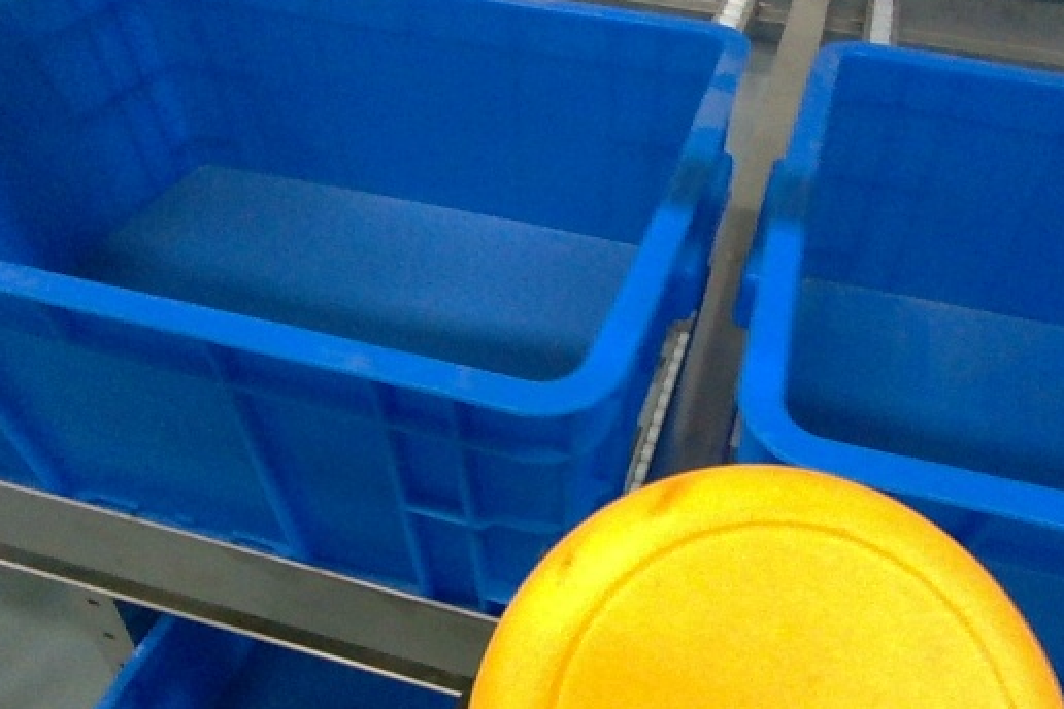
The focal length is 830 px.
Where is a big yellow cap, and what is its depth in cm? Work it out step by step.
Position in the image: (755, 685)
Edges: (479, 679), (1054, 679)
Apparent size = 1054 - 479 = 575 px
True size ~ 5.0 cm
Depth = focal length * true size / apparent size = 830 * 5.0 / 575 = 7.2 cm
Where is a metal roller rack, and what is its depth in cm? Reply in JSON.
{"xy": [796, 5], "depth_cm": 88.2}
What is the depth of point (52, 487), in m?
0.398
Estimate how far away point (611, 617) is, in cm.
7.4
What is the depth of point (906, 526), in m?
0.075
